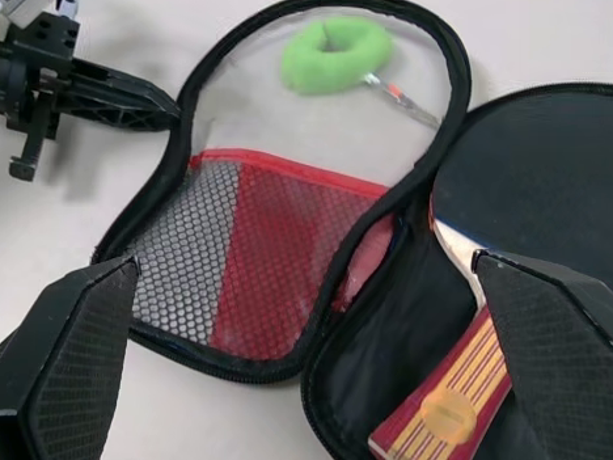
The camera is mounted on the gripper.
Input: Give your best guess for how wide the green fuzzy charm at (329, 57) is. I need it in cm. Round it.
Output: 8 centimeters
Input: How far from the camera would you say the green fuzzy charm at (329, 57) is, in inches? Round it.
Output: 13 inches
